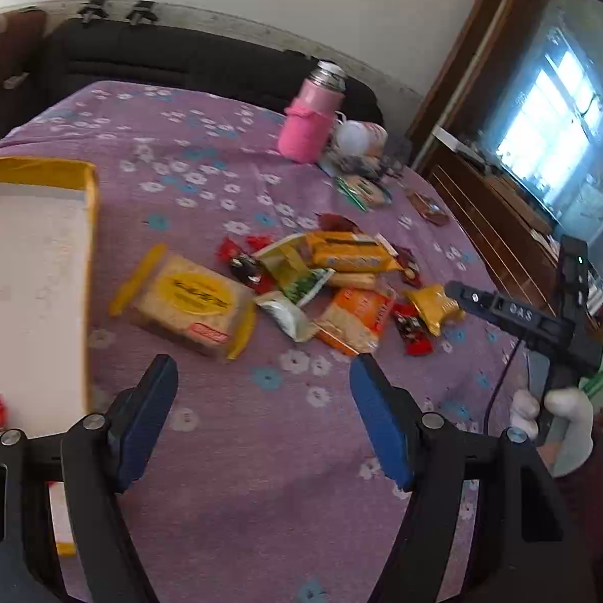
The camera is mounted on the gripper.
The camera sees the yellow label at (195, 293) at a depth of 9.3 inches.
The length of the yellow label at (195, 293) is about 2.3 inches.
